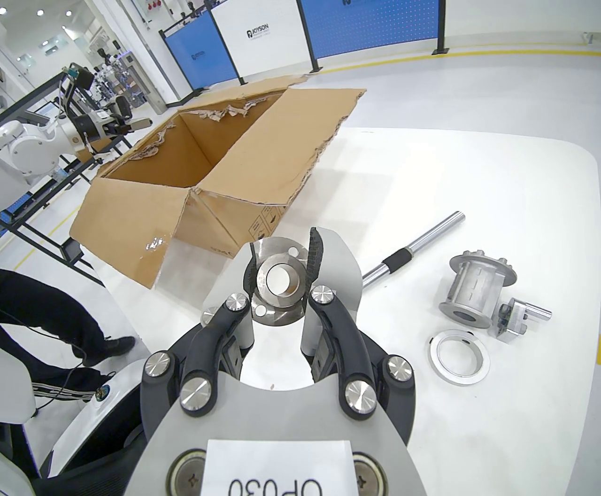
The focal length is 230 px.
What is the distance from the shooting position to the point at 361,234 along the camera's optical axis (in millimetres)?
335

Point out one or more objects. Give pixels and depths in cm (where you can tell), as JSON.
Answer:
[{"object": "rod", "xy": [418, 246], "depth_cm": 27.8}, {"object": "table", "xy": [470, 179], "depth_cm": 32.0}, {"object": "pin", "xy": [515, 318], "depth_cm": 19.0}, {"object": "central bore", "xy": [276, 281]}, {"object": "flat silver ring", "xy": [458, 351]}, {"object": "box", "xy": [212, 165]}]

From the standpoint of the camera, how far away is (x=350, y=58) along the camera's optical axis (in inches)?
101.68

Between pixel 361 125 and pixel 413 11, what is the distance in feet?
4.90

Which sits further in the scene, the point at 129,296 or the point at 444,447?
the point at 129,296

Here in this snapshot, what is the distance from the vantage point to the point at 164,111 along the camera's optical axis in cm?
437.0

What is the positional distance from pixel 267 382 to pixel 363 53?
11.034 ft

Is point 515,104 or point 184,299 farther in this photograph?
point 515,104

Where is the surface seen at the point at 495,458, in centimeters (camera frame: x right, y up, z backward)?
(17.3, -17.8, -15.7)

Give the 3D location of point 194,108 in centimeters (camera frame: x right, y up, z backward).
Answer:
(-20.0, 28.5, -47.1)

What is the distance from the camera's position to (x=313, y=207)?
1.319 feet

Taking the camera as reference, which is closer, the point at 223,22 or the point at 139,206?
the point at 139,206

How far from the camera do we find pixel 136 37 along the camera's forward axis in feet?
11.21

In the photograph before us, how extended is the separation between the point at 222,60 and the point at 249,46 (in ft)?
2.11

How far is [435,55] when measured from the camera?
202.2 centimetres

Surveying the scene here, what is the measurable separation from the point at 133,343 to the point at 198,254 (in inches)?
47.23

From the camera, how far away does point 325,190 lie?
1.368ft

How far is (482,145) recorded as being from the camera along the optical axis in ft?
1.15
